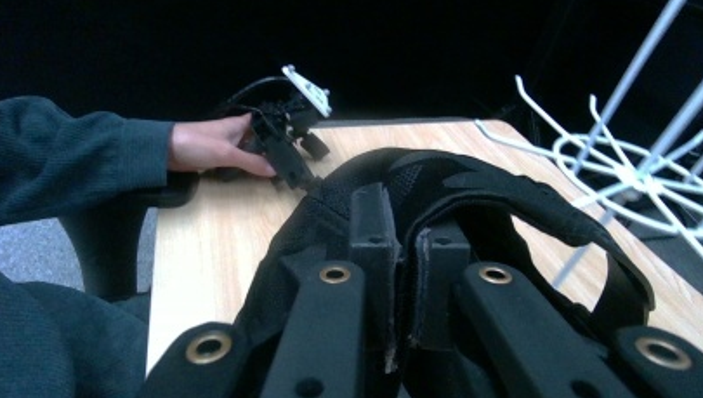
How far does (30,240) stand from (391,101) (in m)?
1.26

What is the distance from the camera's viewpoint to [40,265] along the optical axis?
110.9 centimetres

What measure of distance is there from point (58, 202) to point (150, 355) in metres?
0.19

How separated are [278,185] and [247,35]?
0.82 meters

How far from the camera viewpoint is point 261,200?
1.531ft

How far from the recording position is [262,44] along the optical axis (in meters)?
1.15

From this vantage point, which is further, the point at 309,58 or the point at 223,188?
the point at 309,58

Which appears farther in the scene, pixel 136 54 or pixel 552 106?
pixel 552 106

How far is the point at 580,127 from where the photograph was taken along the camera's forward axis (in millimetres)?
1447

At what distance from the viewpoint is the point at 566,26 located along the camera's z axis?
50.43 inches

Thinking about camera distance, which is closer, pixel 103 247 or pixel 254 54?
pixel 103 247

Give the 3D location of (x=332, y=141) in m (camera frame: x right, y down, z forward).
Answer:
(-0.030, -0.090, 0.597)

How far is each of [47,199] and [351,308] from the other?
427 mm

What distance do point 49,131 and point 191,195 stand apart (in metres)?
0.15

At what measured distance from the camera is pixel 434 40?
1283 mm

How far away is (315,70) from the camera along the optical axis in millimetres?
1246

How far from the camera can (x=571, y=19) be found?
126.8 cm

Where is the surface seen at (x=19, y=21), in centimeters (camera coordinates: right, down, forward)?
(-83.4, -44.6, 95.6)

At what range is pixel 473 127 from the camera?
27.29 inches

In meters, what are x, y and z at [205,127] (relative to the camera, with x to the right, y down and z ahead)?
(-0.167, -0.082, 0.435)

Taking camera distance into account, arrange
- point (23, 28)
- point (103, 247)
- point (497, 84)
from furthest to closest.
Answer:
point (497, 84) > point (23, 28) > point (103, 247)

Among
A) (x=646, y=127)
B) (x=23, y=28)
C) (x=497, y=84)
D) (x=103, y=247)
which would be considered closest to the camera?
(x=103, y=247)

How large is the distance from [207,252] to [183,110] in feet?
3.25
